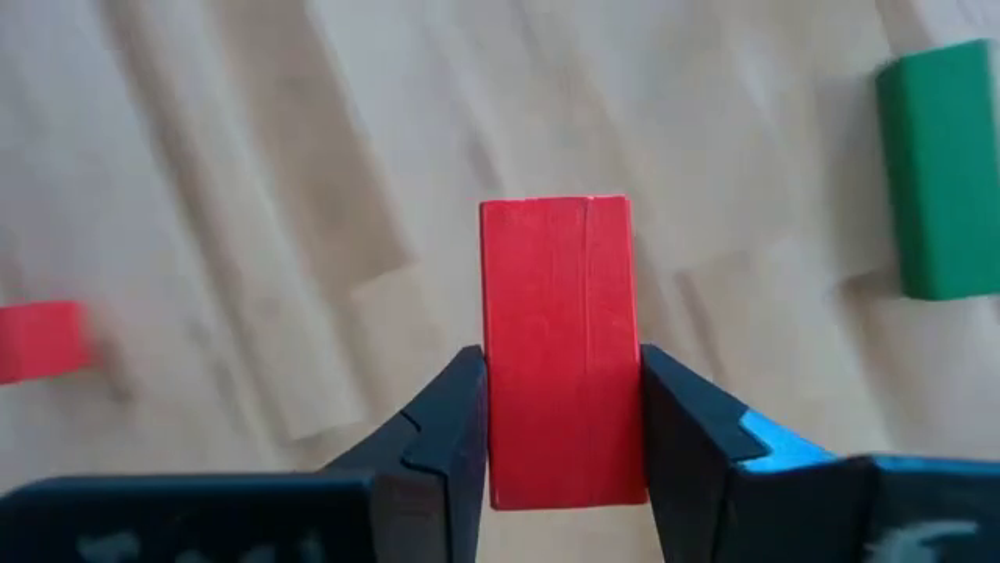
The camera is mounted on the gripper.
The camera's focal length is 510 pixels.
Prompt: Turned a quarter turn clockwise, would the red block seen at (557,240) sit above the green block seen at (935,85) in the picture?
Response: Yes.

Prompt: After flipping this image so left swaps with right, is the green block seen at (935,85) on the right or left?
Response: Left.

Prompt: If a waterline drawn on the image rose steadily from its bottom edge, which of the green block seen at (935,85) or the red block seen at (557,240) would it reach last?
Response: The green block.

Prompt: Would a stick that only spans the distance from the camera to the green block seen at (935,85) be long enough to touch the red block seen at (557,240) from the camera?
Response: Yes.

